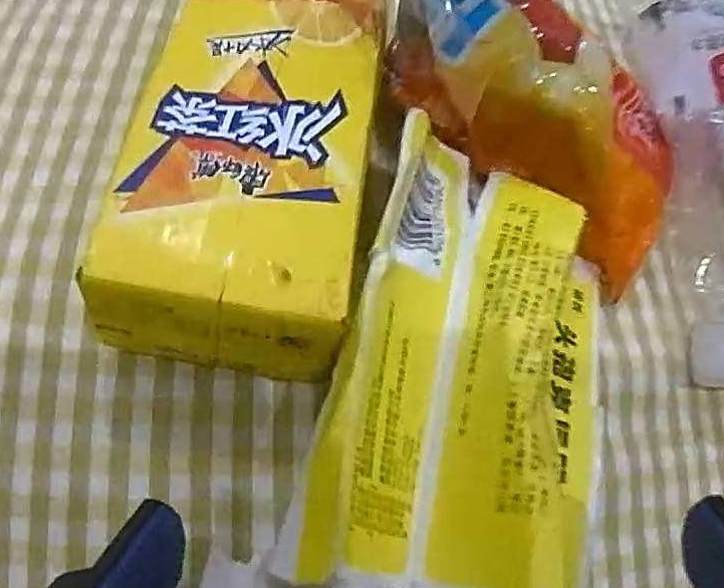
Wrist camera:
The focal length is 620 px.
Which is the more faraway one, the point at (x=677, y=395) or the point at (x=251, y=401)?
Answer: the point at (x=677, y=395)
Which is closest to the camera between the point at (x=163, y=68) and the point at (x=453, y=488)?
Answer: the point at (x=453, y=488)
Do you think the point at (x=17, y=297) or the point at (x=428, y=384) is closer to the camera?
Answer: the point at (x=428, y=384)
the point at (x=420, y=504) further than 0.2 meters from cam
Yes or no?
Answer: no
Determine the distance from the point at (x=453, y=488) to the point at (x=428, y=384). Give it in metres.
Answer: ~0.021 meters
